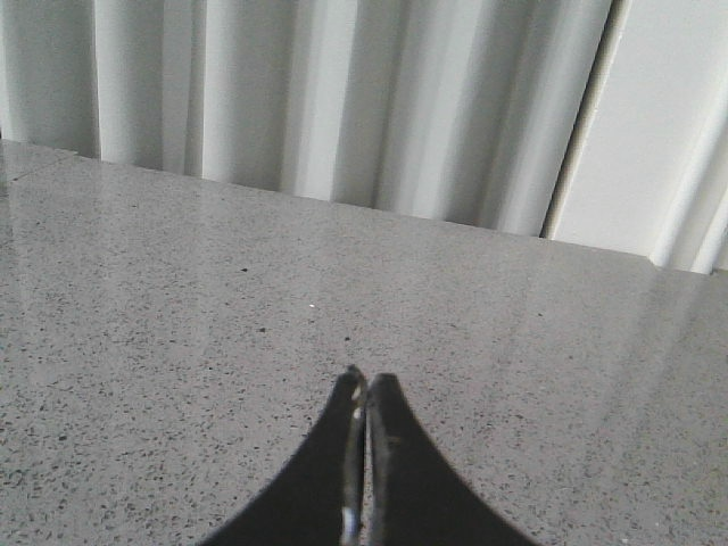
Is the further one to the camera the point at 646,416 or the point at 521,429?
the point at 646,416

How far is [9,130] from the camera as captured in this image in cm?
67.6

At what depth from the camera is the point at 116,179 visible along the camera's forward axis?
24.16 inches

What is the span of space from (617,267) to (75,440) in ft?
1.730

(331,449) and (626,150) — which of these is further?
(626,150)

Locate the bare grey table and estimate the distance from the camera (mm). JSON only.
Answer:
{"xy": [229, 296], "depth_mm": 423}

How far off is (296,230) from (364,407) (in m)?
0.474

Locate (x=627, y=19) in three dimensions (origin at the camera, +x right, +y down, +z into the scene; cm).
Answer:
(25.2, -23.5, 54.8)

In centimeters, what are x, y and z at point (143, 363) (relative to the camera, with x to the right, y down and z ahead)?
(-13.5, 6.2, 33.7)

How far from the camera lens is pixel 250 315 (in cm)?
40.3

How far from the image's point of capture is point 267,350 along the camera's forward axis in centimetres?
36.7

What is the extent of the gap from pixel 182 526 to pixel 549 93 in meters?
0.532

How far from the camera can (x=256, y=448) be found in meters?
0.290

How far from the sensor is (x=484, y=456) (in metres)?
0.310

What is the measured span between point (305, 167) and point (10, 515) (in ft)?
1.617

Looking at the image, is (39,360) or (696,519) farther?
(39,360)

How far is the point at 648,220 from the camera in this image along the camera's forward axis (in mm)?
626

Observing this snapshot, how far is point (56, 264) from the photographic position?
0.428 m
